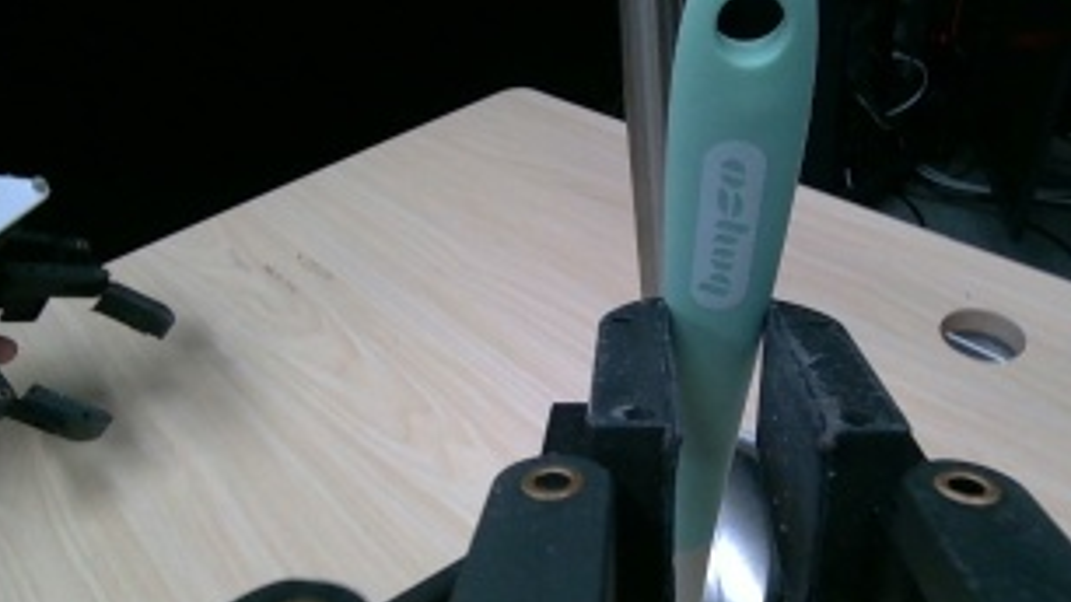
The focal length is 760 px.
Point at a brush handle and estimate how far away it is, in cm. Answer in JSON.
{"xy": [740, 78], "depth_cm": 8.3}
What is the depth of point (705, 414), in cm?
11.8
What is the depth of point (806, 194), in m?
0.58
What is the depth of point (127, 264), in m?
0.58
